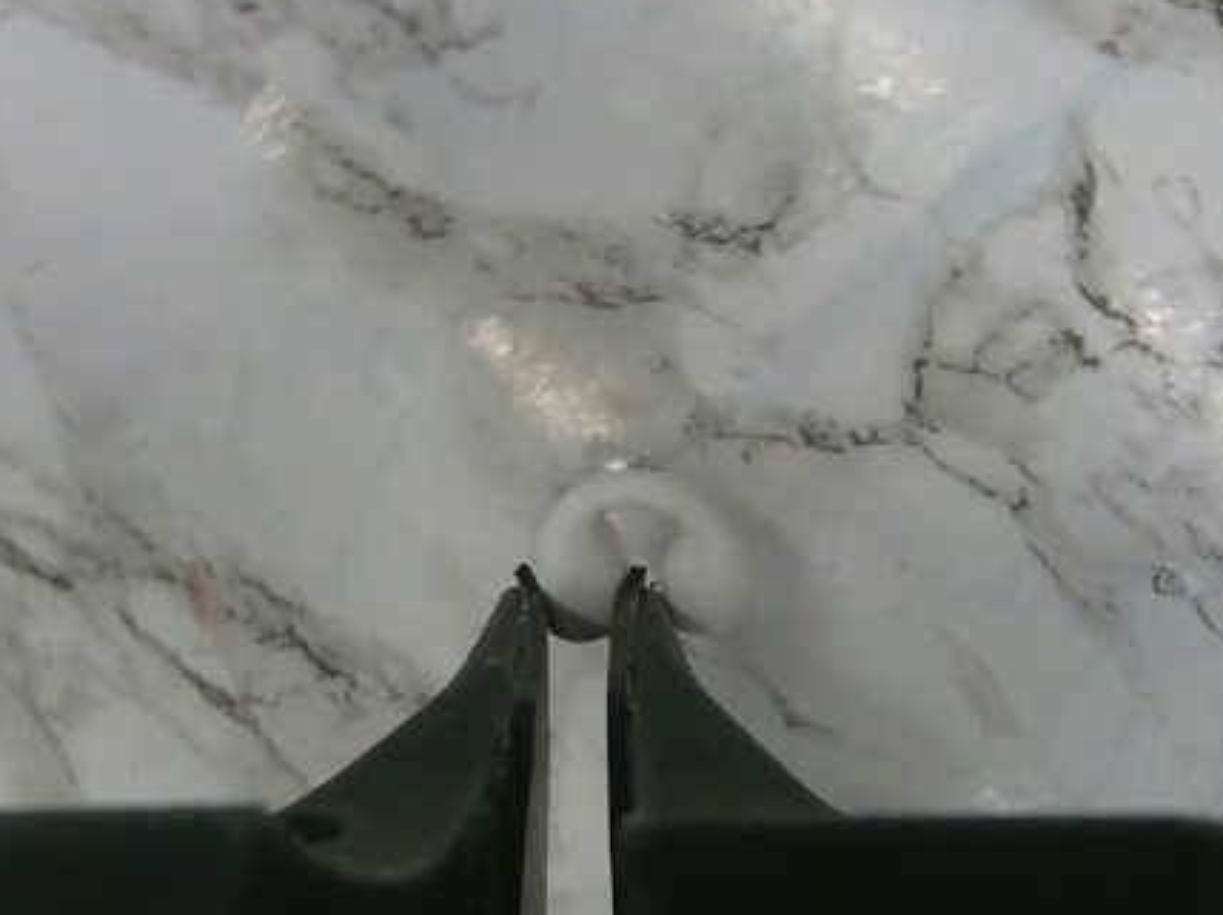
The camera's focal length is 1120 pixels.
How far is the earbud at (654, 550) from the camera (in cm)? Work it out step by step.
Physical span ≈ 3.4 cm
Edges: (533, 558), (741, 545)
Apparent span = √((741 - 533)² + (558 - 545)²) = 208 px
Distance from the camera = focal length · physical span / apparent span = 1120 · 3.4 / 208 = 18.3 cm
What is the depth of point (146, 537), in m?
0.20
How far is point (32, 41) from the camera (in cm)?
18.8
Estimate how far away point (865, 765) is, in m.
0.18
